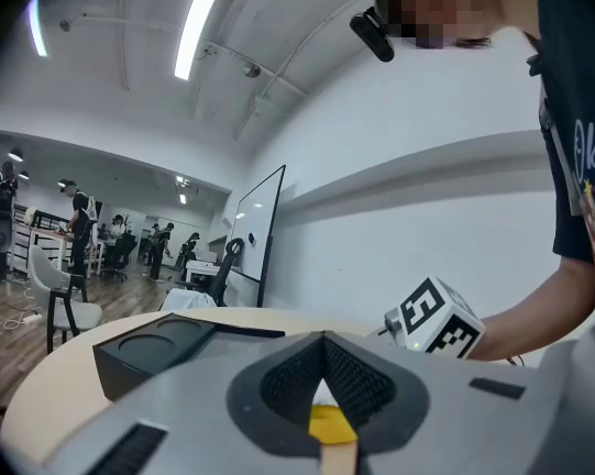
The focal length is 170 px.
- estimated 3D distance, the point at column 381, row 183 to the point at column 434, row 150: 0.353 metres.
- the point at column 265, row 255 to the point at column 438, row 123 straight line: 1.159 metres.
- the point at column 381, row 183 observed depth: 0.828 metres.
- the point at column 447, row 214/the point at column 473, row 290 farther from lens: The point at column 447, row 214.
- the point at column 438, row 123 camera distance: 0.471 metres.
